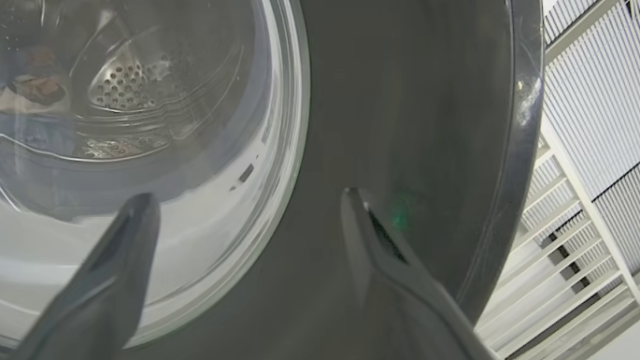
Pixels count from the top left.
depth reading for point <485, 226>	19 cm.
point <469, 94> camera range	19 cm.
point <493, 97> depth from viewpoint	19 cm.
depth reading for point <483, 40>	18 cm.
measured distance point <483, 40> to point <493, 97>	2 cm.
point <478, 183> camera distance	19 cm.
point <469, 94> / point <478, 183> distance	4 cm.
